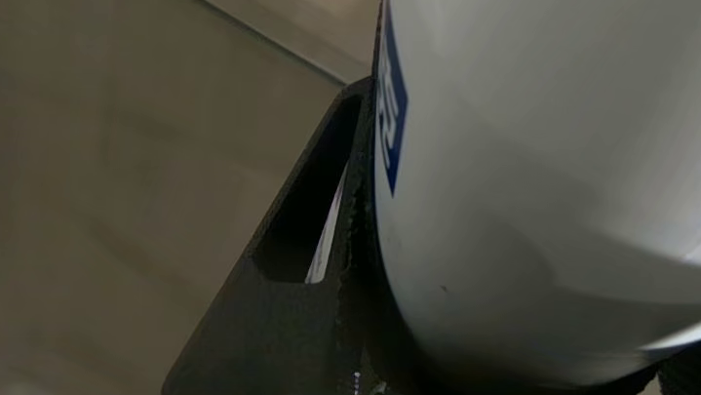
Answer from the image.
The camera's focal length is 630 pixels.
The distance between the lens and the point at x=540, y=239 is 0.053 meters.
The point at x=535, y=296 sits 0.060 meters from the camera.
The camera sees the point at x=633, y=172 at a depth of 0.045 meters.
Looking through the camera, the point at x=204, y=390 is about 0.069 meters away.
